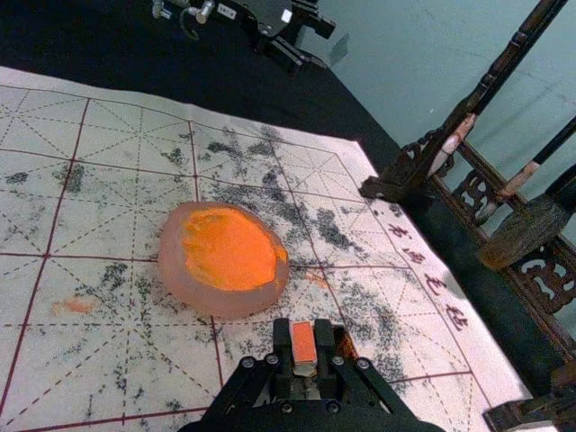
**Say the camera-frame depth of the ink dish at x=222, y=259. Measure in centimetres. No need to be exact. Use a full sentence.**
The camera is separated from the ink dish at x=222, y=259 by 24 cm.

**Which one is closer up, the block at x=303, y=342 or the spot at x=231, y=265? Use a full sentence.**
Of the block at x=303, y=342 and the spot at x=231, y=265, the one in front from the camera's view is the block at x=303, y=342.

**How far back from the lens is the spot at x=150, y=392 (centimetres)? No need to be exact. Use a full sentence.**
The distance from the camera to the spot at x=150, y=392 is 18 cm.

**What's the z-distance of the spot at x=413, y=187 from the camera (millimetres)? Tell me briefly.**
The depth of the spot at x=413, y=187 is 413 mm.

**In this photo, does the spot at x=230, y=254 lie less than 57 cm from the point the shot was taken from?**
yes

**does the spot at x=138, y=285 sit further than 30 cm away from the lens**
no

